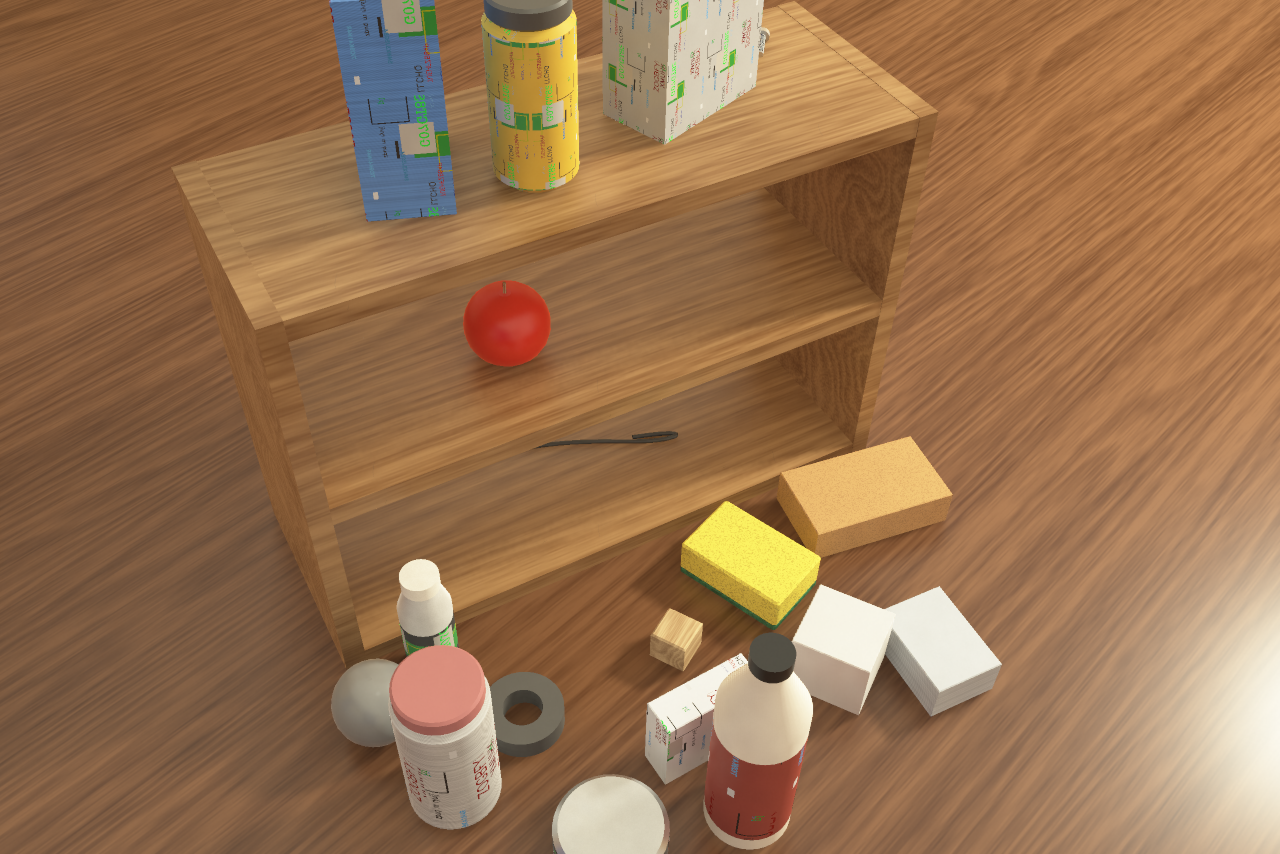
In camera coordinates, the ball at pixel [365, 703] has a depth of 93.6 cm.
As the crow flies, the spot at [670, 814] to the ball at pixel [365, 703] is 24.4 cm.
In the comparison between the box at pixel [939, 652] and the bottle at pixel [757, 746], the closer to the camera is the bottle.
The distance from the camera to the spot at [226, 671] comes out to 102.5 cm.
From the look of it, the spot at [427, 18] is 73.9 cm from the camera.
